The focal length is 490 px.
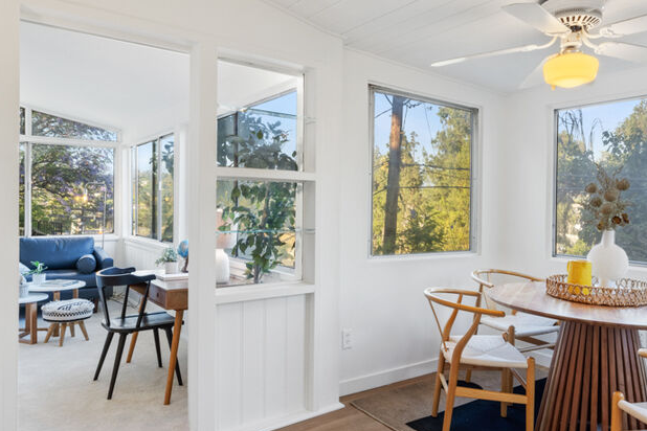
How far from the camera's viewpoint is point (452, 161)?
13.2ft

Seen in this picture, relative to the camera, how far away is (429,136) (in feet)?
12.8

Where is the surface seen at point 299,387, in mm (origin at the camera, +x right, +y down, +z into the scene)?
(-134, 1078, 3109)

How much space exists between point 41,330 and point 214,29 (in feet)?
14.0

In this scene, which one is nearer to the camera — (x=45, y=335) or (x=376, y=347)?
(x=376, y=347)

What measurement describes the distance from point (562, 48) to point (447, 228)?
1.97m

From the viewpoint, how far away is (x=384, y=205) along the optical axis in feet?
12.1

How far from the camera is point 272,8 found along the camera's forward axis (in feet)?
9.35

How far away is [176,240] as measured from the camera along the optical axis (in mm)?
5824

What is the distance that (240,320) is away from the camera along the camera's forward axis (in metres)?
2.87

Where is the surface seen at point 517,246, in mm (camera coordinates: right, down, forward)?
(1705, 267, 4154)

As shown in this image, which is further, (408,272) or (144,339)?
(144,339)

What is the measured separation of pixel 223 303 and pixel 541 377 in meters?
2.57

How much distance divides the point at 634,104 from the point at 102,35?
352 cm

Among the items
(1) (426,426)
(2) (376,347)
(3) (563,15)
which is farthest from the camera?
(2) (376,347)

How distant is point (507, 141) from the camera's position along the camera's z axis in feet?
13.9

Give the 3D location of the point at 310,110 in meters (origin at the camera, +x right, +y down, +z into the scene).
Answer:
(-0.07, -0.66, 3.08)

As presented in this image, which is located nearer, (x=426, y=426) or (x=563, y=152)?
(x=426, y=426)

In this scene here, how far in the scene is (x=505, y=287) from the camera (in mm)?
3029

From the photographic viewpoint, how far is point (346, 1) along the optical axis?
8.72ft

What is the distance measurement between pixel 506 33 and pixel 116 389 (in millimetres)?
3559

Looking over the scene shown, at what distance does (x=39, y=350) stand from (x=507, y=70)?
4.70m

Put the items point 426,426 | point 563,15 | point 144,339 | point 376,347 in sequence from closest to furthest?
point 563,15 < point 426,426 < point 376,347 < point 144,339
